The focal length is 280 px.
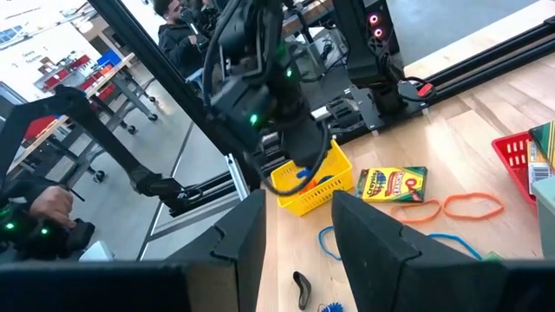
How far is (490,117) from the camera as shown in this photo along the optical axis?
0.492 metres

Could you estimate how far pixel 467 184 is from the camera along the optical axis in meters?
0.428

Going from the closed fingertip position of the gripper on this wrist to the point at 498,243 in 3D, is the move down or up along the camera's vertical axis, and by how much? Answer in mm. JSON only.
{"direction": "down", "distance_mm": 94}

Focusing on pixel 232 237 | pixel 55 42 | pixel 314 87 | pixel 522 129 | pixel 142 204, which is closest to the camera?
pixel 232 237

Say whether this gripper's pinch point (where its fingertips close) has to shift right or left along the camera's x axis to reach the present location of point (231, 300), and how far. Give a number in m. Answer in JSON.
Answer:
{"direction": "left", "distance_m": 0.019}

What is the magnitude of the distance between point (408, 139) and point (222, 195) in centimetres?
47.1

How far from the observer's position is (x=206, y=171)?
264.2cm

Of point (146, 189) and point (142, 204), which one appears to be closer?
point (146, 189)

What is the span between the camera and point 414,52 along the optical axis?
2.320 meters

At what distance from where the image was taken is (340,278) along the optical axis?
428 mm

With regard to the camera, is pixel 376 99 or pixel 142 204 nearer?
pixel 376 99

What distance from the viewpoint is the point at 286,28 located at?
1702mm

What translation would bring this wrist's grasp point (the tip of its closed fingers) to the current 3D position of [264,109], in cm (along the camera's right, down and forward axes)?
(-2.4, -7.0, 21.9)

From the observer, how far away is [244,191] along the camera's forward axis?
0.644 meters

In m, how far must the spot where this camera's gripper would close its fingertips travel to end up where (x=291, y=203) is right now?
0.425

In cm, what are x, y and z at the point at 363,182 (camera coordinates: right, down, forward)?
(16.3, 5.3, 52.6)

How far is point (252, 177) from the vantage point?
2.298ft

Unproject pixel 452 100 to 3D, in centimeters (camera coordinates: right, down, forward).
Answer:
(35.5, -10.8, 56.5)

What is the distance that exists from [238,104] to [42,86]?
204.19 inches

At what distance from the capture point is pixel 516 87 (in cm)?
50.6

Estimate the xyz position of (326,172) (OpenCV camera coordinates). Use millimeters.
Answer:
(107, 38, 603)

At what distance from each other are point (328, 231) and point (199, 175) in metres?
2.309

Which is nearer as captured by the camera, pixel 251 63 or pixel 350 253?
pixel 350 253

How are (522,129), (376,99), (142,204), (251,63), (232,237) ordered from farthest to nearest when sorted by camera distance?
(142,204) → (376,99) → (522,129) → (251,63) → (232,237)

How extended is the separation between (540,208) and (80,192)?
471.7cm

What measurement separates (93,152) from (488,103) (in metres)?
4.274

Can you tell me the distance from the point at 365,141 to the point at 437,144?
143mm
